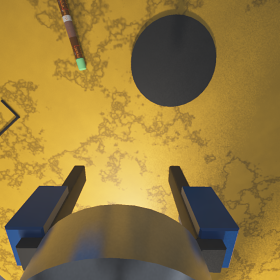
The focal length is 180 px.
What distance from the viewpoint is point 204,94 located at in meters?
0.230

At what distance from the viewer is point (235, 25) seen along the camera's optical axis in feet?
0.675

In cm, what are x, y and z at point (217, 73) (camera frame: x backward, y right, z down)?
(-22.2, 9.4, -8.2)

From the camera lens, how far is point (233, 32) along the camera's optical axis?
0.208m

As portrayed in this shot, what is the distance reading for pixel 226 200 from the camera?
28.3 cm

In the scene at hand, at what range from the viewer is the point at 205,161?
0.260m

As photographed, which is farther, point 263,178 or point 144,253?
point 263,178

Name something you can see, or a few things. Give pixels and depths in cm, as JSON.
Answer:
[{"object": "hex key", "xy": [5, 128], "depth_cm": 23.3}, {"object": "coaster", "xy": [173, 60], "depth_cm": 21.2}, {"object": "pen", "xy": [71, 34], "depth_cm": 19.5}]

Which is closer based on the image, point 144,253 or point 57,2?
point 144,253

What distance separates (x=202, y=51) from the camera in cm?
21.0

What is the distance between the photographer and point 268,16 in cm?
20.4

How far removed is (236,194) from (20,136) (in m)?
0.330

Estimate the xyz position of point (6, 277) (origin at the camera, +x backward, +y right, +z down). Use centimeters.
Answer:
(-32.9, -25.8, 26.5)

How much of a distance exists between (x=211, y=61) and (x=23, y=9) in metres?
0.223

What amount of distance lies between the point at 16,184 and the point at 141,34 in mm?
278

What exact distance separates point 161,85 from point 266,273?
395 millimetres

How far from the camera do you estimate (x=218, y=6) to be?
0.653 feet
